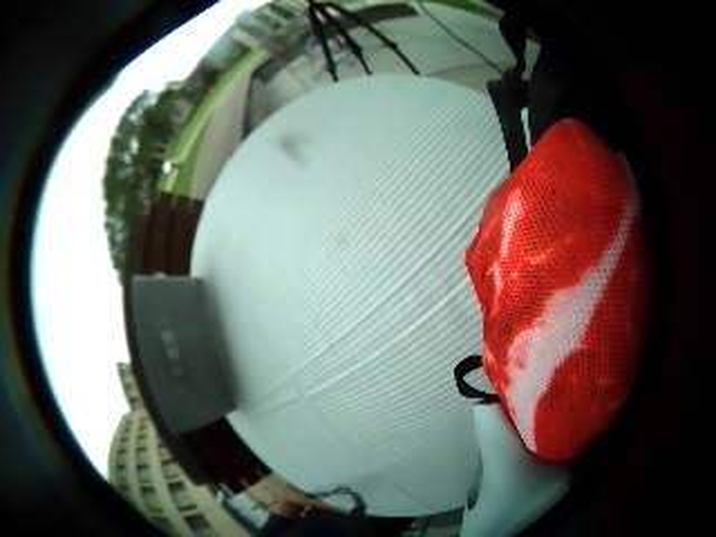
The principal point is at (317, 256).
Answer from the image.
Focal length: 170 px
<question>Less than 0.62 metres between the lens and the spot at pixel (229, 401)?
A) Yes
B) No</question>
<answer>A) Yes</answer>
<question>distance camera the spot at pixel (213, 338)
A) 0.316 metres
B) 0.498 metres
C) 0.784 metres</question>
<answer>A) 0.316 metres</answer>
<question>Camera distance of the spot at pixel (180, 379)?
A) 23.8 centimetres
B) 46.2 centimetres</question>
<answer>A) 23.8 centimetres</answer>
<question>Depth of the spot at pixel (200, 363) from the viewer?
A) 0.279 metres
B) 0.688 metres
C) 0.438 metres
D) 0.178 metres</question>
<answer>A) 0.279 metres</answer>
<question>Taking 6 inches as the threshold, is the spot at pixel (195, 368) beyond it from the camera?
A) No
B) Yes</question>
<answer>B) Yes</answer>
